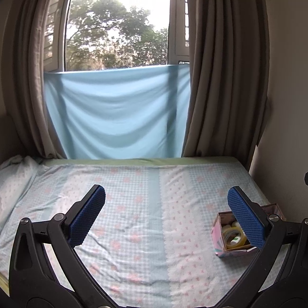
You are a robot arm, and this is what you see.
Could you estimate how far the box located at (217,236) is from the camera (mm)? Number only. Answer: 476
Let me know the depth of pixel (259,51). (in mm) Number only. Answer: 581
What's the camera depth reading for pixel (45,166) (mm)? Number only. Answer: 905
